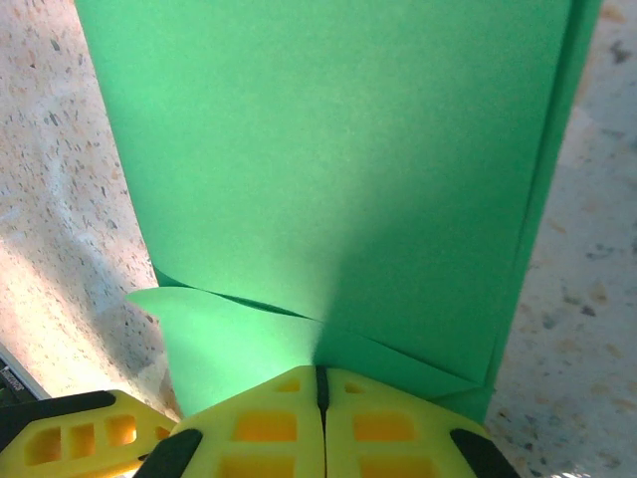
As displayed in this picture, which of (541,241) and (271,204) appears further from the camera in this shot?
(271,204)

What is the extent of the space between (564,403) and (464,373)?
1.5cm

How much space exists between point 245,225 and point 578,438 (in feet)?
0.24

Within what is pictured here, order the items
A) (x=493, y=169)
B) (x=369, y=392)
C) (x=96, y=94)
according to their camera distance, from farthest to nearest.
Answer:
(x=96, y=94) > (x=369, y=392) > (x=493, y=169)

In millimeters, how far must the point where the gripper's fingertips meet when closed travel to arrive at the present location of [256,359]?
22

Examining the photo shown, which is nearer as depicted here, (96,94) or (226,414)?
(226,414)

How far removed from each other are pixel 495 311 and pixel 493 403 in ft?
0.06

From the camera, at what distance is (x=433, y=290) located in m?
0.07

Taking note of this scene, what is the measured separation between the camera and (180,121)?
8.6 cm

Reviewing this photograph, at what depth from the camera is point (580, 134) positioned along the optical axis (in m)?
0.05

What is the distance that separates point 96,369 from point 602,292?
237 mm

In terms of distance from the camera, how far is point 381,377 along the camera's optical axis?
81 millimetres

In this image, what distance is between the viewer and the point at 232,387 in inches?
4.68

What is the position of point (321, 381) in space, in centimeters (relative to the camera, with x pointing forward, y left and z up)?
(8.0, 0.0, -2.9)

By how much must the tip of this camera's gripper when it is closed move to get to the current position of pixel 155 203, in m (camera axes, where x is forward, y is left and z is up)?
(0.012, 0.046, 0.045)

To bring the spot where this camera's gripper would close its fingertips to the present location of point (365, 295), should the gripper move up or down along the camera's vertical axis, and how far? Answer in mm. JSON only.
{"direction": "up", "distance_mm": 25}

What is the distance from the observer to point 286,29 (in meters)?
0.06

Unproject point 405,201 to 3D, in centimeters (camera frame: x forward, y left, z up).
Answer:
(6.2, -1.4, 0.7)

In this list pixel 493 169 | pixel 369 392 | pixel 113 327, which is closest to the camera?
pixel 493 169

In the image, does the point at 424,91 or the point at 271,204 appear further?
the point at 271,204

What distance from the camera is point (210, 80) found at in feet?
0.25

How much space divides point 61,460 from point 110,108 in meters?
0.11

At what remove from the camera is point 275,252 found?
84 millimetres

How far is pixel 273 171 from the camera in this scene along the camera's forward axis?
0.07 m

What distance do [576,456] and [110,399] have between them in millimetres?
147

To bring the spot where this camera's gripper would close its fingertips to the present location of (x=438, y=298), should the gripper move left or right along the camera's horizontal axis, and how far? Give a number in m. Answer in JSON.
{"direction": "right", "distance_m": 0.019}

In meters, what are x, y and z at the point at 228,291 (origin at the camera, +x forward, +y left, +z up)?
(0.101, 0.024, -0.012)
